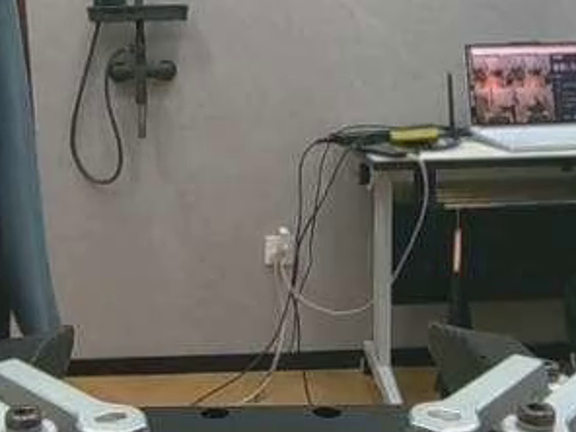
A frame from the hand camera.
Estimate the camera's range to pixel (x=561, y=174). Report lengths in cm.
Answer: 194.0cm
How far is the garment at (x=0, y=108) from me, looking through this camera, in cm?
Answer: 98.1cm
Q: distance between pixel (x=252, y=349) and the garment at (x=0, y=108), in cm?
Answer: 157.5cm
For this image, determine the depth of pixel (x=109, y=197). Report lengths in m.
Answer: 2.274m
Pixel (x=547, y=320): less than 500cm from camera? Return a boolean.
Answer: True
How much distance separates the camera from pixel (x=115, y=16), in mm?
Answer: 2046mm
